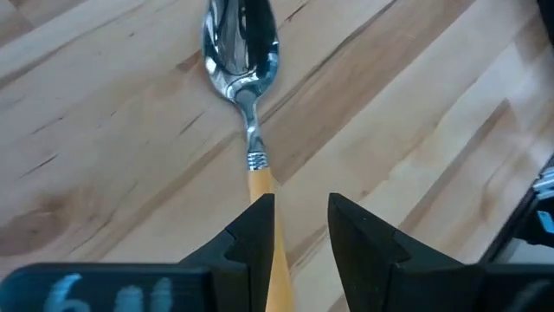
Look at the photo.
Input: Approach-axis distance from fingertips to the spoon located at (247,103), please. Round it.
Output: 6 centimetres forward.
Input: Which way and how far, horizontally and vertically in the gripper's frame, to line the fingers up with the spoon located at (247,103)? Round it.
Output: To center the spoon located at (247,103) on the tool axis, the gripper moves 3 centimetres to the left and 3 centimetres up.
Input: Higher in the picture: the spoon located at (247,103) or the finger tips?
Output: In the picture, the spoon located at (247,103) appears higher than the finger tips.
